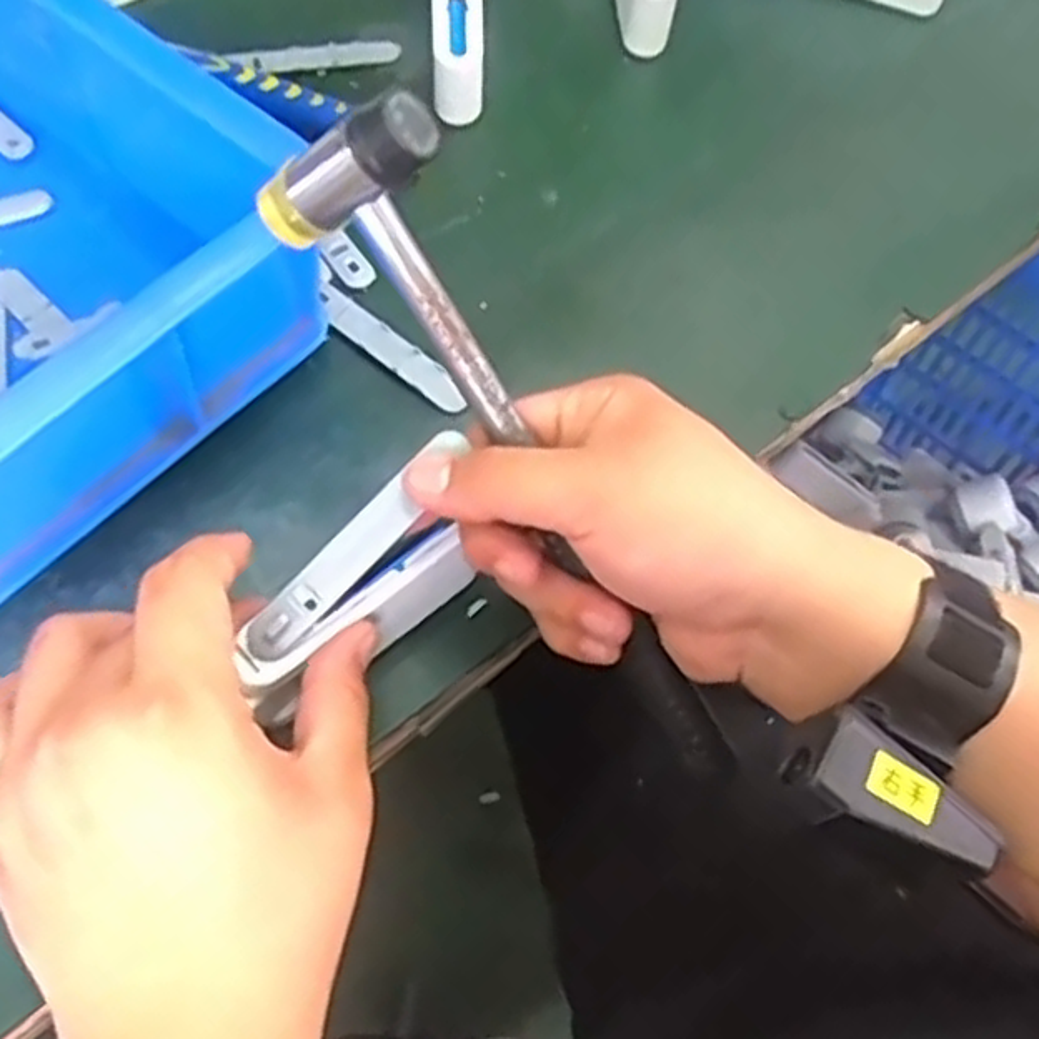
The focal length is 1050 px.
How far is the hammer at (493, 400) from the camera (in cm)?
33.7
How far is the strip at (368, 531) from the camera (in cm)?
34.0
